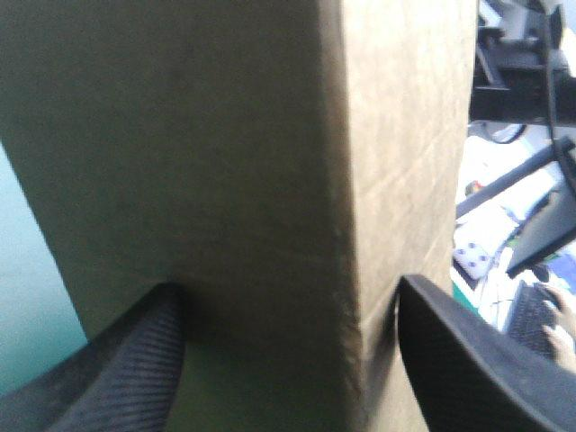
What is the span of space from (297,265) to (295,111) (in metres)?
0.033

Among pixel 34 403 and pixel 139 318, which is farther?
pixel 139 318

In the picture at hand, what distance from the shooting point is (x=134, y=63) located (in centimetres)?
9.4

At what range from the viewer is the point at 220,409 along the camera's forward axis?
130 millimetres

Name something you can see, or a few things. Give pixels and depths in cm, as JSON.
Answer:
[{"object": "folded wall", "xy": [271, 180], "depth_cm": 8.8}]

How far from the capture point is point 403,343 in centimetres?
11.4

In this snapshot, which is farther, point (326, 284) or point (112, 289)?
point (112, 289)

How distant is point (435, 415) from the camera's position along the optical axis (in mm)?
97

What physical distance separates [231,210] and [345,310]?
1.25 inches

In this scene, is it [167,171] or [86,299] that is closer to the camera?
[167,171]

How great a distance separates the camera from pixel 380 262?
0.339 feet

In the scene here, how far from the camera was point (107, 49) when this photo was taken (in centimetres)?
9.6

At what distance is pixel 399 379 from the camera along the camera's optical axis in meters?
0.134

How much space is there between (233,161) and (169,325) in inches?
1.73

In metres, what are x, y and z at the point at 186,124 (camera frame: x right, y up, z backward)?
(-0.020, 0.015, -0.093)

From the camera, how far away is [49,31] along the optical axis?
103 mm

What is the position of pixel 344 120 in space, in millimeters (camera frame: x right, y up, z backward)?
(10, 13, -78)

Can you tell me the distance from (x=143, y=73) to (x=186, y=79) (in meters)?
0.011
